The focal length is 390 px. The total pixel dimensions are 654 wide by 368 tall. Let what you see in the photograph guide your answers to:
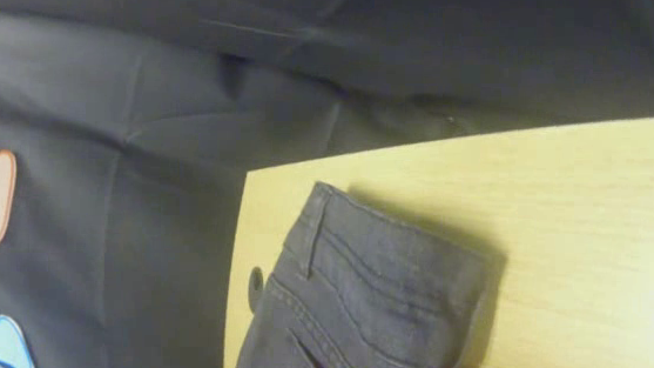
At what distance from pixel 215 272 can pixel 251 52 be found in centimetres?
40.4

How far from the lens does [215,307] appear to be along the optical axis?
0.593 meters

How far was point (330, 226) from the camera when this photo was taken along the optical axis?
0.715ft

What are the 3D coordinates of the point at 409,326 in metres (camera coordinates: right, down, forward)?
(0.032, 0.065, 0.140)

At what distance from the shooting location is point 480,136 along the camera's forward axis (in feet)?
0.555

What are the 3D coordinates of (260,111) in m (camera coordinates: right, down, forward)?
(-0.121, -0.145, 0.646)

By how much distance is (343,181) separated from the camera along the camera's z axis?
11.07 inches

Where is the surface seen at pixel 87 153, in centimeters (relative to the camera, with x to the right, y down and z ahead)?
(-41.3, -6.8, 54.6)

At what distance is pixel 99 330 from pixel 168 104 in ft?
1.446

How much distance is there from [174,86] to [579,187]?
2.018 feet

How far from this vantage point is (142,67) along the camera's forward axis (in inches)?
21.80

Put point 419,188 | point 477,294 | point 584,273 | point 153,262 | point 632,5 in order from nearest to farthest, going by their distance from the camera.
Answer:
point 584,273, point 477,294, point 419,188, point 632,5, point 153,262

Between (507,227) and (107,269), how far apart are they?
610mm

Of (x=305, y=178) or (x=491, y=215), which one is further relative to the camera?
(x=305, y=178)

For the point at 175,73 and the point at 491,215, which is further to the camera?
the point at 175,73

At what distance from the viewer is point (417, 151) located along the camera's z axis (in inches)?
8.30

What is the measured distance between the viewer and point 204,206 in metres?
0.616

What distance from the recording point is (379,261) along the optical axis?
168mm

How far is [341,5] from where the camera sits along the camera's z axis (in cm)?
40.2

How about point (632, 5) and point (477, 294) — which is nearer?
point (477, 294)

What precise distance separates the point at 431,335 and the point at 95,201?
23.57 inches

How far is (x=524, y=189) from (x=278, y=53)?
0.491 meters

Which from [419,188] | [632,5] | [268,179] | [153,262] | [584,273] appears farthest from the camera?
[153,262]
